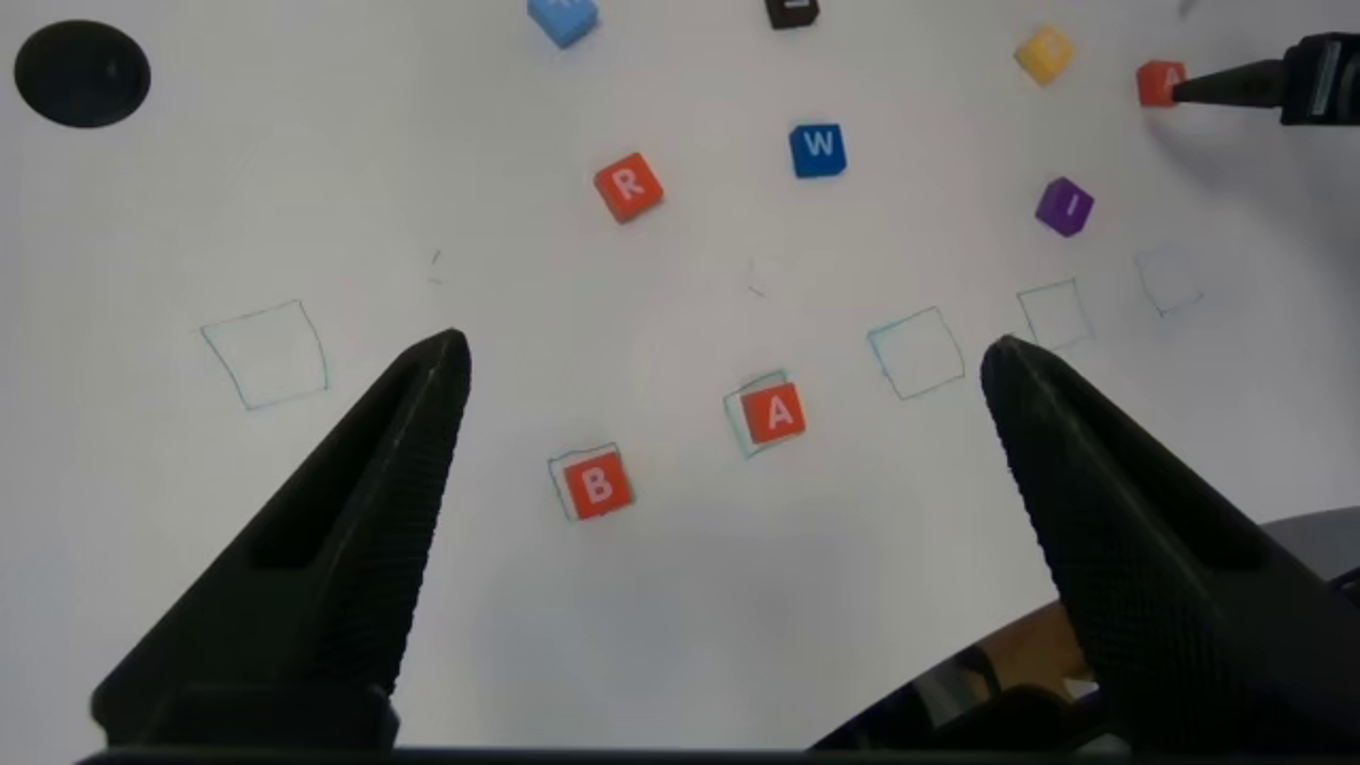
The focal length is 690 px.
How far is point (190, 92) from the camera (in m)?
0.363
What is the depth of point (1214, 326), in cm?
51.6
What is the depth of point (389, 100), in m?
0.387
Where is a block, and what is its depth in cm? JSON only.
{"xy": [625, 181], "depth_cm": 39.9}
